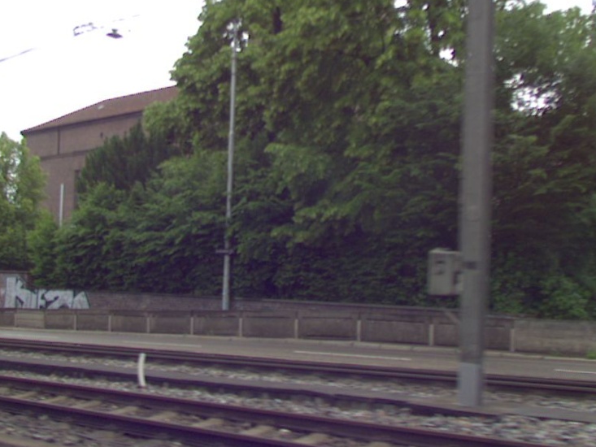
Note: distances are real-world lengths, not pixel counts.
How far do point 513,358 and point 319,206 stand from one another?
7665 mm

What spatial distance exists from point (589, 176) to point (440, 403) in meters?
12.2

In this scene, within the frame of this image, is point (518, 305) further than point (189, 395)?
Yes

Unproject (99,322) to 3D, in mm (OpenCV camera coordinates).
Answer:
(-7411, 3558, 29467)

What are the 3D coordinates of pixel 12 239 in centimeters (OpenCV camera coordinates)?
(-1810, 95, 4986)

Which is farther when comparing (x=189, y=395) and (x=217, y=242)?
(x=217, y=242)

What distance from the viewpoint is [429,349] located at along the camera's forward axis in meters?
21.7

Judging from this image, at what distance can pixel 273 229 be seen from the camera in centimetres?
2684

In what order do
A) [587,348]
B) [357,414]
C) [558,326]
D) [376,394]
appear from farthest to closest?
1. [558,326]
2. [587,348]
3. [376,394]
4. [357,414]

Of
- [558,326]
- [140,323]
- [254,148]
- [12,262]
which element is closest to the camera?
[558,326]

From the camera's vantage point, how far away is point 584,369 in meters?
18.7

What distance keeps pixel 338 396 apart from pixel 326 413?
0.61 metres

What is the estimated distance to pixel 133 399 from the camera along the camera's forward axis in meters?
10.6

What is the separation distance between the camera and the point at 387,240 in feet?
95.0

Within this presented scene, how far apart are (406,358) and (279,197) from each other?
663 cm

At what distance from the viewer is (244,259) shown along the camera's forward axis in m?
27.0

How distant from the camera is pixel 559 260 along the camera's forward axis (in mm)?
22232

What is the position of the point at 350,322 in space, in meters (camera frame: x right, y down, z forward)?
(1.42, 2.73, 23.08)

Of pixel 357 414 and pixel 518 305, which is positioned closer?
pixel 357 414

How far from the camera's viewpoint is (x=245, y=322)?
2509 centimetres

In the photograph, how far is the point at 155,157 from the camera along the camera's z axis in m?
34.2

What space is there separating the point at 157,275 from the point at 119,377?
2318 cm

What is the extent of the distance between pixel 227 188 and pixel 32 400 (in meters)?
18.5
